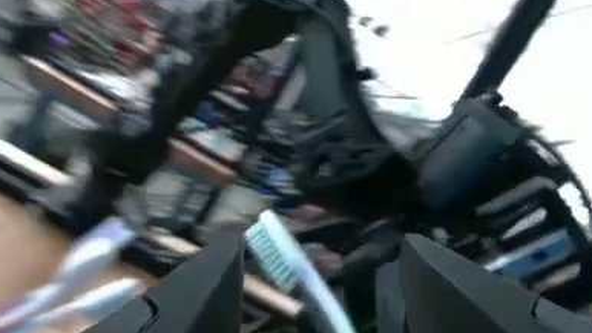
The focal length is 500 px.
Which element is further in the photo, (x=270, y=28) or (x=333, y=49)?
(x=270, y=28)

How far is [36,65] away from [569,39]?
3.676 metres

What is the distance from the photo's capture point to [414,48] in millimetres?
4056

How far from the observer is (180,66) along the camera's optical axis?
0.561 meters

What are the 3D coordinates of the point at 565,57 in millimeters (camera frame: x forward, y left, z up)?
(3804, -2009, 814)

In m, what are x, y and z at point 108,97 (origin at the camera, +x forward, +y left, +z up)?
(1.634, 0.629, 0.231)

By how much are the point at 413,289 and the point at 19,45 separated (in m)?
4.875

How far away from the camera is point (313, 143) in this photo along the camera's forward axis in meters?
0.361

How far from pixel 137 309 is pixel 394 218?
0.254 m

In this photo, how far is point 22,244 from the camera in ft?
1.754

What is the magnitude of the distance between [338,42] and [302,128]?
0.296 ft

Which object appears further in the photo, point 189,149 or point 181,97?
point 189,149

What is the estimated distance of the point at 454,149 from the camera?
294 mm

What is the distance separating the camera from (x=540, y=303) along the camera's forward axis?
75 millimetres

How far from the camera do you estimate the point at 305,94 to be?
40.6 centimetres

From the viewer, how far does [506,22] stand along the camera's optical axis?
632mm

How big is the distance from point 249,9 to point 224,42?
0.048 m

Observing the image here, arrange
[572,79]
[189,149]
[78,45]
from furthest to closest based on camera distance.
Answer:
1. [78,45]
2. [572,79]
3. [189,149]

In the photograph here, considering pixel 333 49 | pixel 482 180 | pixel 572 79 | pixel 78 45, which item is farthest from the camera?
pixel 78 45

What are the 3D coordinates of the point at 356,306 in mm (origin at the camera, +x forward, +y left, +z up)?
(217, -26, -61)

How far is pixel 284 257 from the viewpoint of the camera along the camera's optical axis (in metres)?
0.210

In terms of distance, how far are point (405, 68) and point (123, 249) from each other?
3.746m

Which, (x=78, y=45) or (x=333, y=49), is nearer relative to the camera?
(x=333, y=49)
